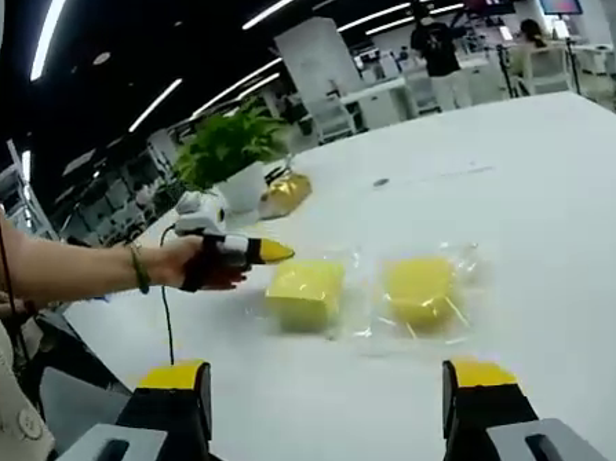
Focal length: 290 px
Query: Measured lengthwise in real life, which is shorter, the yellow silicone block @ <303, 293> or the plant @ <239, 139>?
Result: yellow silicone block
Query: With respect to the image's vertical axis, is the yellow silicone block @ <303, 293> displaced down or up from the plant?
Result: down
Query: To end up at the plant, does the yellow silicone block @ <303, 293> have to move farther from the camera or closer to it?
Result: farther
